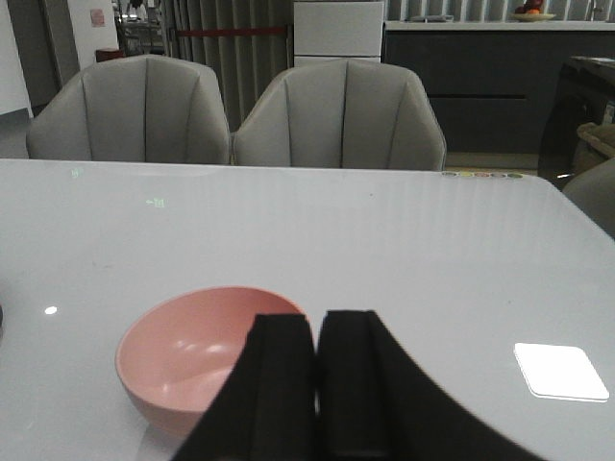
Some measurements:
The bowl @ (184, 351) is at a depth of 383mm.
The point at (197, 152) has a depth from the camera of 1124mm.
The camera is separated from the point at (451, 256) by 565mm.
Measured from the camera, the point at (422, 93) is 1062mm away.
